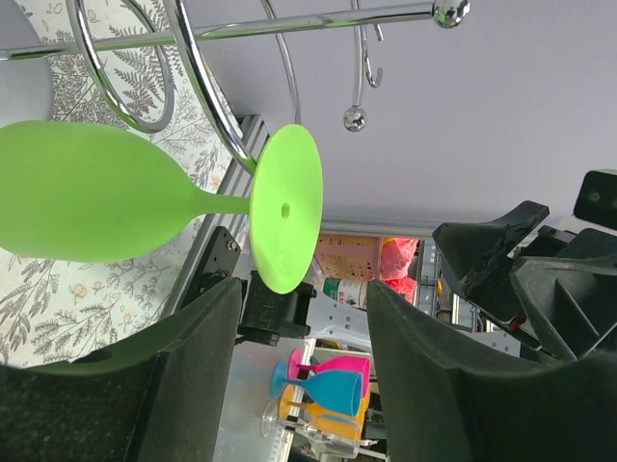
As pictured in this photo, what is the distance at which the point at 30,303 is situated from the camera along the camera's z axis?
0.979ft

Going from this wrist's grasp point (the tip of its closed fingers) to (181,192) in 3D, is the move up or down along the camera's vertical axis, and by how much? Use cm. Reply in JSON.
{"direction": "up", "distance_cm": 4.0}

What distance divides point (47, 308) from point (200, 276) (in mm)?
193

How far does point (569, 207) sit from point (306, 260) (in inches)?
26.00

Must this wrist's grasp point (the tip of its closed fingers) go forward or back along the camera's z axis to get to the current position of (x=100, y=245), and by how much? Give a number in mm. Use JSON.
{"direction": "forward", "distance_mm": 45}

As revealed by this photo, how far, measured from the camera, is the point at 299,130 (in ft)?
0.54

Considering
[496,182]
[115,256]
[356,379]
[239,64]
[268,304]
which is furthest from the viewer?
[356,379]

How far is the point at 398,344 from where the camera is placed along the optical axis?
98 millimetres

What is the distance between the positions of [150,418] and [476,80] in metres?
0.55

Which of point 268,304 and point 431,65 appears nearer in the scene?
point 268,304

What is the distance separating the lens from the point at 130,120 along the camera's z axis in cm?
17.8

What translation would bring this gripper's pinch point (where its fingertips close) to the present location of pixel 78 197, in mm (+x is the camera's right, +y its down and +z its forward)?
(-109, -37, 32)

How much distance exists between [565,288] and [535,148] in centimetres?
42.9

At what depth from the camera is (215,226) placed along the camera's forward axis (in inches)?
20.87

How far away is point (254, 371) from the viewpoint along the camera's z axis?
678 millimetres

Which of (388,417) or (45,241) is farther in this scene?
(45,241)

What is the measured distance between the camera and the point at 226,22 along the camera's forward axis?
1.616 ft

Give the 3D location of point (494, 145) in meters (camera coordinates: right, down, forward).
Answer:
(0.286, -0.141, 0.581)

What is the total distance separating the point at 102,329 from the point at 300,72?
0.42m

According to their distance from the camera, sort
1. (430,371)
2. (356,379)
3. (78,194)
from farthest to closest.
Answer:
(356,379)
(78,194)
(430,371)

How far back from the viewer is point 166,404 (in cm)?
7.4

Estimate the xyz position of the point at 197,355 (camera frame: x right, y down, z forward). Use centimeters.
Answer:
(-2.8, 3.0, 9.3)

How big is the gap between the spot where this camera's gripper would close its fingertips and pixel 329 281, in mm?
789

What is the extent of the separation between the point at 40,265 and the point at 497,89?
55.8cm

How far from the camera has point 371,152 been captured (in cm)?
65.3

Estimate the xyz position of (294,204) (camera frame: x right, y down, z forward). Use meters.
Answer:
(-0.008, -0.015, 0.181)

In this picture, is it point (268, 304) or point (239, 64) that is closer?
point (268, 304)
